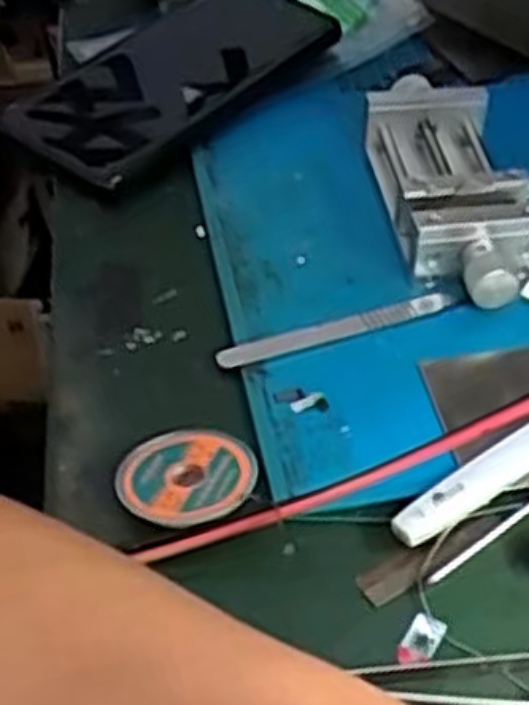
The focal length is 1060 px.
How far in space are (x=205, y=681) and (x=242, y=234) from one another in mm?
250

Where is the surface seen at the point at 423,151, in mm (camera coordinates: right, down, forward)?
(74, -93, 498)

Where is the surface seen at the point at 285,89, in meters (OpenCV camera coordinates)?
(0.012, -0.126, 0.532)

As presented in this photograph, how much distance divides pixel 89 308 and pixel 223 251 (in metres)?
0.061

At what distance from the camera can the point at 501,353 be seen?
0.419m

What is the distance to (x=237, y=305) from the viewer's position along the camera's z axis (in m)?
0.433

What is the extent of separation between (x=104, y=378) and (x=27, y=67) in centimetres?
64.2

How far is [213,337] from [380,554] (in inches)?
4.59

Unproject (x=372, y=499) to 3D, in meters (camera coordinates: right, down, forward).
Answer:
(0.037, 0.050, 0.360)

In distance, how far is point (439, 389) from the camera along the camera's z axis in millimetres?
410

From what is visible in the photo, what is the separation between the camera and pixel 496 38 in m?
0.560

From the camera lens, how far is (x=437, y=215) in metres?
0.427

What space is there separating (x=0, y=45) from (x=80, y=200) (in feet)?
1.868

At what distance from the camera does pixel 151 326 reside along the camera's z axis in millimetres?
427

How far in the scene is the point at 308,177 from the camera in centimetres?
49.1

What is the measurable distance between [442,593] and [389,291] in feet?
0.478

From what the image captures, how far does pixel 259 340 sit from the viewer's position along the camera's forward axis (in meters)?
0.415

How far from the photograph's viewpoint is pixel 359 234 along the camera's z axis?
1.524 ft
